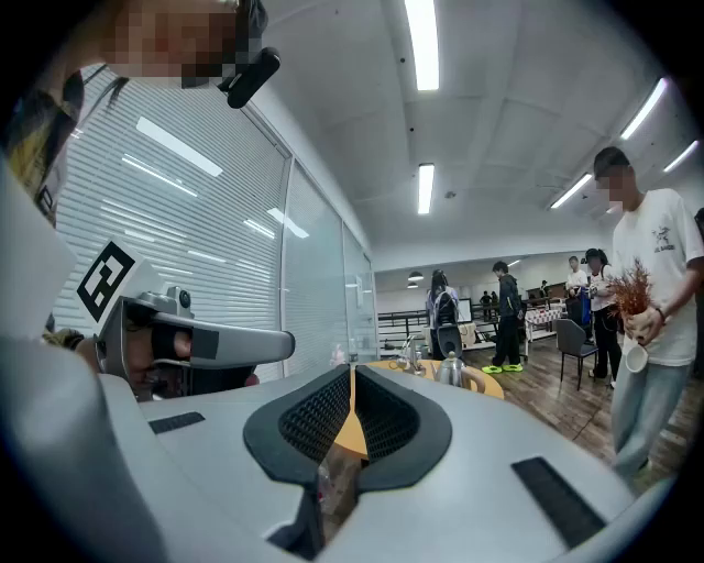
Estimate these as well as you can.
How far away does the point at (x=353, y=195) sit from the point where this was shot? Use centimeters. 314.1 cm
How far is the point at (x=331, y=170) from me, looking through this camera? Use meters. 2.010 m
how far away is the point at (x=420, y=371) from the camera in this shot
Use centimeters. 92.4 cm
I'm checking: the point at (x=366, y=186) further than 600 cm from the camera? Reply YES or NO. NO
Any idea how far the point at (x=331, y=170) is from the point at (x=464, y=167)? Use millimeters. 2797 mm
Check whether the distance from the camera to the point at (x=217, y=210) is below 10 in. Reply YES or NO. NO
